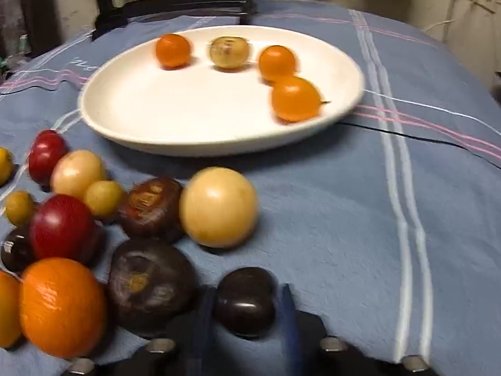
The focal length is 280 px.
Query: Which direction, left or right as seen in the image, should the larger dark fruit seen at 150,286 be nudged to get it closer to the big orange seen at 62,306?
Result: left
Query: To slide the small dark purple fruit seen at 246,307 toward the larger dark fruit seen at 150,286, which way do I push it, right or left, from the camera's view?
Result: left
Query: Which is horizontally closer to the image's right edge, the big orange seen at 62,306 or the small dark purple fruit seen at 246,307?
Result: the small dark purple fruit
